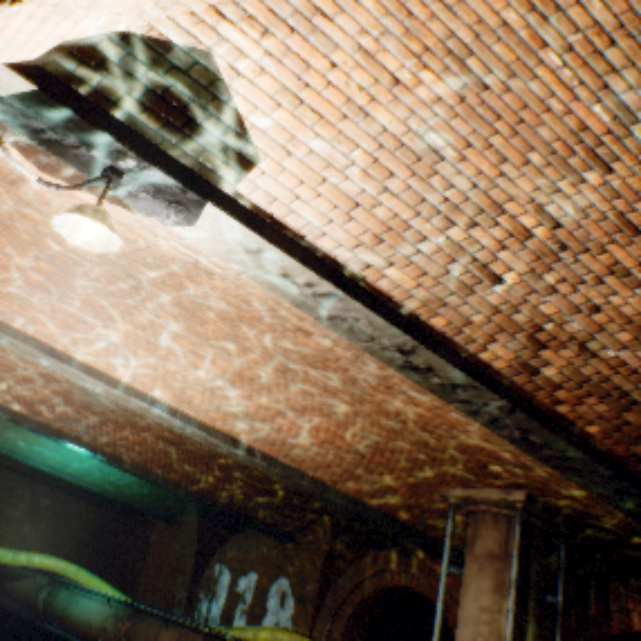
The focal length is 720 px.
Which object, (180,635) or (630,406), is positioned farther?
(180,635)

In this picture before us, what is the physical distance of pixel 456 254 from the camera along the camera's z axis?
16.8ft

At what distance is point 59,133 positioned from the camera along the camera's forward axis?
13.6 feet

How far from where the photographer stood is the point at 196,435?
1060 centimetres

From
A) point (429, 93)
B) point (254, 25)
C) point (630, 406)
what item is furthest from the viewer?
point (630, 406)

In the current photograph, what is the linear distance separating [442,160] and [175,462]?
458 inches

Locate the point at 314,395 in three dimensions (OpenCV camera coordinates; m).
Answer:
(-0.14, 0.88, 9.16)

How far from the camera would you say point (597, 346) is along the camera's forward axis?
598cm

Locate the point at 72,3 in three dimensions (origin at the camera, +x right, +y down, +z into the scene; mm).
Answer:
(-1211, -1556, 3208)

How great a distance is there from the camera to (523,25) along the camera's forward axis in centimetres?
344

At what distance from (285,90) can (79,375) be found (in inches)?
252

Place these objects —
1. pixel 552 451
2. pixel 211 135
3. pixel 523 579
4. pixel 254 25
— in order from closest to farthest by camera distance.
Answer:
pixel 254 25 < pixel 211 135 < pixel 552 451 < pixel 523 579

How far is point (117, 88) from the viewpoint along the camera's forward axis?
12.9 feet

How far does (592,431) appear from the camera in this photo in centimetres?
718

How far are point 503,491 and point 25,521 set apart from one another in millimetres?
17412

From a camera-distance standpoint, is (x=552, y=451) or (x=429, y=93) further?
(x=552, y=451)

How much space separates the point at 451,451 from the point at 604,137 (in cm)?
634

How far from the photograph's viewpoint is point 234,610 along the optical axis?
20.0 meters

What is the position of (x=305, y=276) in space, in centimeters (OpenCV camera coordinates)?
(-13, -34, 521)

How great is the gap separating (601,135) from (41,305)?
626cm

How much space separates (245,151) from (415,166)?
40.8 inches

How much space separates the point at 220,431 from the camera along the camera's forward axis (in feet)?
34.5

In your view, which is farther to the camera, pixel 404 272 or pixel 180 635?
pixel 180 635
